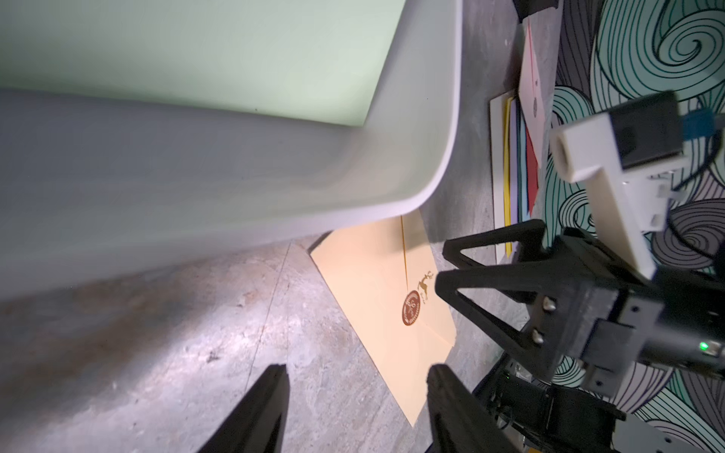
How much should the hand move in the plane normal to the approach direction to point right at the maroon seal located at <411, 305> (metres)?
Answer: To center the maroon seal located at <411, 305> on the tool axis, the gripper moves 0.050 metres to the right and 0.077 metres down.
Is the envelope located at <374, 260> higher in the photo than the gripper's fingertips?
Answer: Yes.
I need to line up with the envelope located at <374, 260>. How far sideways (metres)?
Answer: Roughly 0.012 metres to the right for the envelope located at <374, 260>.
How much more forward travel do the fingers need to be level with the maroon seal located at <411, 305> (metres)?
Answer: Something like 0.119 metres.
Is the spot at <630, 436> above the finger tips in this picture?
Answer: No.
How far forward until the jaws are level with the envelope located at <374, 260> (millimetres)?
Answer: It's 100 millimetres.
